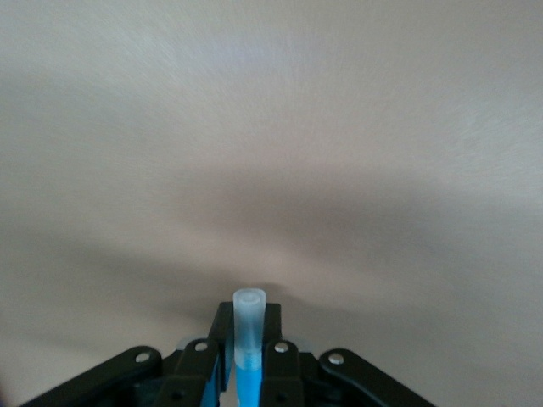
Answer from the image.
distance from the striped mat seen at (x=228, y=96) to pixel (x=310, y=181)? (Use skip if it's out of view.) skip
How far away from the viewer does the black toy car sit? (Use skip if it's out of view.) skip
